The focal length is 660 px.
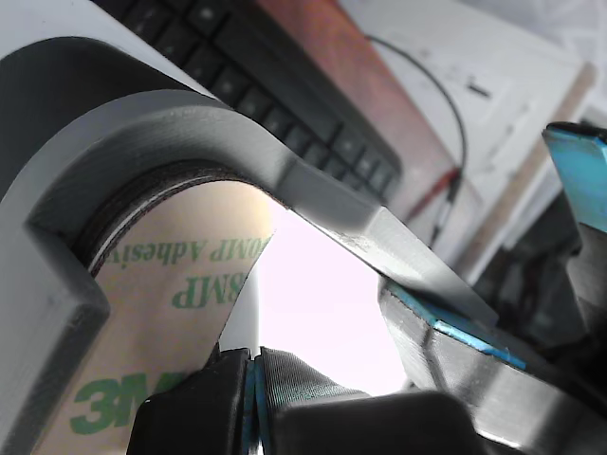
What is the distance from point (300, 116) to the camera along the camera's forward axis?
0.60 metres

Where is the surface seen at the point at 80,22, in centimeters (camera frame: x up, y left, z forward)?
(5.0, 5.3, 13.2)

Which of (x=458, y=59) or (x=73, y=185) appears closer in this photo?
(x=73, y=185)

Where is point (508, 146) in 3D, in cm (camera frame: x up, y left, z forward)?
(26.8, -54.3, 173.5)

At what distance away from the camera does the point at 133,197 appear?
9.5cm

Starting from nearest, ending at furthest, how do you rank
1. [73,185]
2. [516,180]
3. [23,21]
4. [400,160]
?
[73,185]
[23,21]
[400,160]
[516,180]

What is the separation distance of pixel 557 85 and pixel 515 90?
6.44 inches

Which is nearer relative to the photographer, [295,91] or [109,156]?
[109,156]

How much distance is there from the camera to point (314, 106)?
60.9 centimetres

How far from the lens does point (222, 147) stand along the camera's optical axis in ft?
0.35

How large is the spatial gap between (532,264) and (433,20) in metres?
0.84

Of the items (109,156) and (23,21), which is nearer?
(109,156)

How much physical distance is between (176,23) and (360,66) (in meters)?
0.25

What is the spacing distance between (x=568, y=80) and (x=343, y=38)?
1.51 metres

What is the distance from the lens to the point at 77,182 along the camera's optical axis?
0.292 feet

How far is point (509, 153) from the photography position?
1727 mm

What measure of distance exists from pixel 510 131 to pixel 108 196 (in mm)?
1787

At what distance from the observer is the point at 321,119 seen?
2.050ft

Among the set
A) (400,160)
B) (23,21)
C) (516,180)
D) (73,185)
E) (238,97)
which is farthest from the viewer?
(516,180)

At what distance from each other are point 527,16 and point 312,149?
1649 mm

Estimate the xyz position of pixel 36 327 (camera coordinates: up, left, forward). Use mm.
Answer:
(-11, 36, 77)

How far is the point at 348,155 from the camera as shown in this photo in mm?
683

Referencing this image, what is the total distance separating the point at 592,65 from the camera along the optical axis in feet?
6.29
